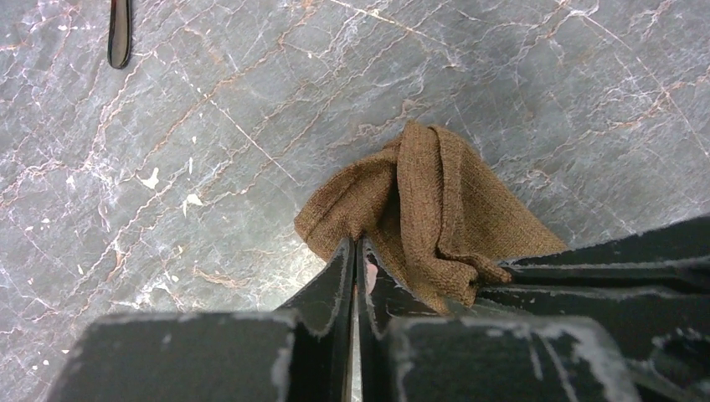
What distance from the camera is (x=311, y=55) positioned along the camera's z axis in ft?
0.57

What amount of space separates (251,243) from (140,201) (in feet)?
0.21

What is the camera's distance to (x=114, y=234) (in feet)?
0.62

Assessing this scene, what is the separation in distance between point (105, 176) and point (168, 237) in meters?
0.05

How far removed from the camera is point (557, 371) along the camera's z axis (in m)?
0.03

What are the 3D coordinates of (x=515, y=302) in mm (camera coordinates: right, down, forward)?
(39, 25, 90)

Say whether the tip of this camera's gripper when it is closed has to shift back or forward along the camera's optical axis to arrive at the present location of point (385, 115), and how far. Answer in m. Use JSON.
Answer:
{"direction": "forward", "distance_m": 0.022}

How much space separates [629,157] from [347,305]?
0.15 meters

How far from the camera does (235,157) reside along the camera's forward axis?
7.08 inches

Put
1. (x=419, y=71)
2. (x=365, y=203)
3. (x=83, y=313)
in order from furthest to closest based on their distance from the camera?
(x=83, y=313) > (x=419, y=71) > (x=365, y=203)

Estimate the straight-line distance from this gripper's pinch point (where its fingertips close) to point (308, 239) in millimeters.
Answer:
23

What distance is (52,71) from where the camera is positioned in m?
0.19

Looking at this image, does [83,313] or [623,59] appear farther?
[83,313]

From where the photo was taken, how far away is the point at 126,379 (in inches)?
1.20

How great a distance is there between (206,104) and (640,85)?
0.665 ft

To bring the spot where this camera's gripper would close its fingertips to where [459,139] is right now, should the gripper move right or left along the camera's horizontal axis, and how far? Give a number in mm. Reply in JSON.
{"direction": "right", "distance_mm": 42}

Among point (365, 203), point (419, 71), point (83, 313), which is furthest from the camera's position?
point (83, 313)

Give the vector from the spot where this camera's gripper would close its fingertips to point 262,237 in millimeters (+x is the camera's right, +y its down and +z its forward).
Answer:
(-47, -1, 31)

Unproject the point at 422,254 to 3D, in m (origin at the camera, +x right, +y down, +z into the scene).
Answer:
(0.020, 0.017, 0.117)

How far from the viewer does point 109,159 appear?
18.6cm

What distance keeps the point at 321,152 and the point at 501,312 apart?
11.3 cm

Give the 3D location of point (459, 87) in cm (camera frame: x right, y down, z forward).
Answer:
(4.6, -5.3, 16.8)

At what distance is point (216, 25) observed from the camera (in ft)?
0.58

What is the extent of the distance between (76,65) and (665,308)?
0.25 m

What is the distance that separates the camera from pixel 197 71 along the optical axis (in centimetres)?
18.0

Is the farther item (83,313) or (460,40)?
(83,313)
